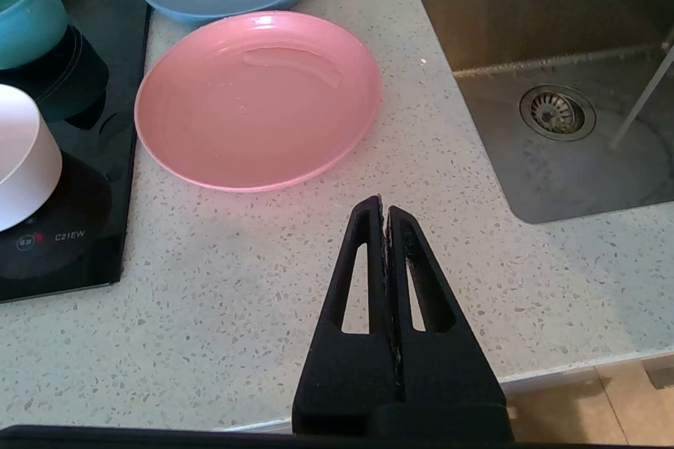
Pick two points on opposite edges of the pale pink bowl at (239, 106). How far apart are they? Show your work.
Physical span ≈ 19.7 cm
Edges: (138, 132), (378, 72)
Span in the image = sqrt((378 - 138)^2 + (132 - 72)^2) = 247 px
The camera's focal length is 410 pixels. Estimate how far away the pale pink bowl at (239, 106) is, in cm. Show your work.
Distance from the camera = focal length * physical span / span in the image = 410 * 19.7 / 247 = 32.7 cm
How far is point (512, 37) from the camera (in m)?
0.64
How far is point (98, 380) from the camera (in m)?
0.25
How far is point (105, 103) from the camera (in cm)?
36.1
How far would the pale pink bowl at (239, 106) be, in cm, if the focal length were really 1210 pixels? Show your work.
Distance from the camera = focal length * physical span / span in the image = 1210 * 19.7 / 247 = 96.5 cm
